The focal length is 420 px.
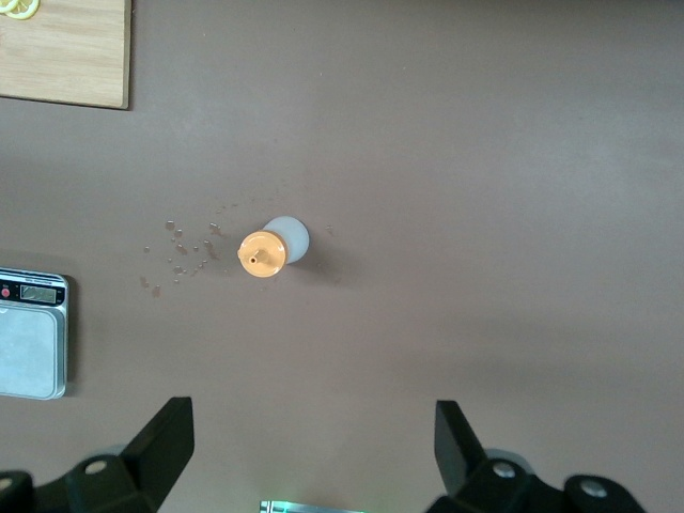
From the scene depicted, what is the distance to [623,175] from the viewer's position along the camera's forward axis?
59.7 centimetres

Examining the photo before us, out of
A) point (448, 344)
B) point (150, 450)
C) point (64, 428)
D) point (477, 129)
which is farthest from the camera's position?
point (64, 428)

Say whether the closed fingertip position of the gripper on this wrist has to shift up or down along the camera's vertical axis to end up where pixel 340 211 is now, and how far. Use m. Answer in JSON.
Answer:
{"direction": "up", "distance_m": 0.130}

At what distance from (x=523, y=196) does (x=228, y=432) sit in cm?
59.6

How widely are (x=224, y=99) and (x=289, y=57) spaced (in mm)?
111

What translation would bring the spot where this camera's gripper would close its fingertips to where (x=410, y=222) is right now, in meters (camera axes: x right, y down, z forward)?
(0.109, -0.113, 0.453)

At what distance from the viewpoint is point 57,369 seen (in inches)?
25.03

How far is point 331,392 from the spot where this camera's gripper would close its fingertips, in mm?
522

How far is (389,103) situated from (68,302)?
58.4cm

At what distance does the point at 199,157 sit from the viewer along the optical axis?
24.09 inches

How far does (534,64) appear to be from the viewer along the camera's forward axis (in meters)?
0.58

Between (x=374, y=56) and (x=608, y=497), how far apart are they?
59.7cm

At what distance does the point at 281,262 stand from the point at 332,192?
184 millimetres

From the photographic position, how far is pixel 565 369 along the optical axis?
64.3 cm

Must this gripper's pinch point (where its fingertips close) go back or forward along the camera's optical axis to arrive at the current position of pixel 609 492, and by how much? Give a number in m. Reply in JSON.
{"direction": "back", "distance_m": 0.071}

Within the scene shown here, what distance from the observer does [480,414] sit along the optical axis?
659 mm

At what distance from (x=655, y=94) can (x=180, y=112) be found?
0.68m

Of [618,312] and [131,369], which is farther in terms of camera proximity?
[131,369]

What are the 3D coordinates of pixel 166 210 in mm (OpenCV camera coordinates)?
(-271, -73, 625)

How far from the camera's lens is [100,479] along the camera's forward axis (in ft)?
0.33

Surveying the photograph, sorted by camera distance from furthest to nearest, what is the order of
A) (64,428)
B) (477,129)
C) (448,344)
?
(64,428), (448,344), (477,129)

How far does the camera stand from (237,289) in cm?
64.1

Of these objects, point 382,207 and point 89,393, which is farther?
point 89,393

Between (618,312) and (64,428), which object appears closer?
(618,312)

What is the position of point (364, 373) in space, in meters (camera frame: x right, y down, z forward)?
(0.032, 0.182, 0.655)

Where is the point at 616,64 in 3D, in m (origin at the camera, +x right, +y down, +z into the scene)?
(0.381, -0.272, 0.574)

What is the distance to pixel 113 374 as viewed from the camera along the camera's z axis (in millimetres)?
670
